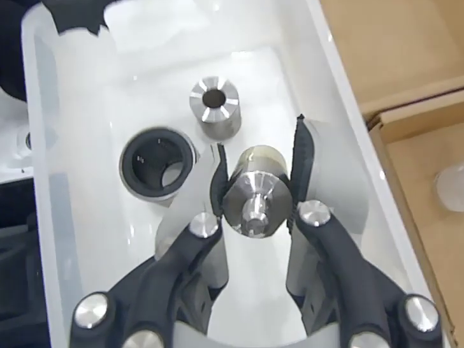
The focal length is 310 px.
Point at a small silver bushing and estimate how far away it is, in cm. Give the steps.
Position in the image: (213, 97)
Endpoints: (196, 118), (238, 96)
Size in the image = √((238 - 196)² + (118 - 96)²) = 47 px
Real size ≈ 3.6 cm
Distance from the camera = focal length · real size / size in the image = 310 · 3.6 / 47 = 23.7 cm
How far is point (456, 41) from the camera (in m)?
0.31
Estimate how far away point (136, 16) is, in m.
0.22
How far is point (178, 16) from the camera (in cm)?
23.6
